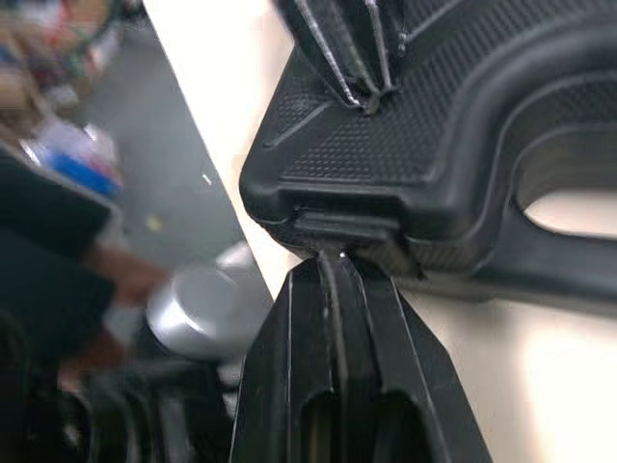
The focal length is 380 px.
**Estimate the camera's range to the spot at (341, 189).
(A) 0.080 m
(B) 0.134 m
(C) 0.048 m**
(A) 0.080 m

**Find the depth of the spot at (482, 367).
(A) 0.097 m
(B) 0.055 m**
(A) 0.097 m

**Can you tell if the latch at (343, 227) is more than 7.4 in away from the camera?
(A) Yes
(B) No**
(B) No

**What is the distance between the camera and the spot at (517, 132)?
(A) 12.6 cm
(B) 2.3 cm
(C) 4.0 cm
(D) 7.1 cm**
(D) 7.1 cm

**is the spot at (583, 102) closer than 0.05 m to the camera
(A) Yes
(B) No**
(B) No

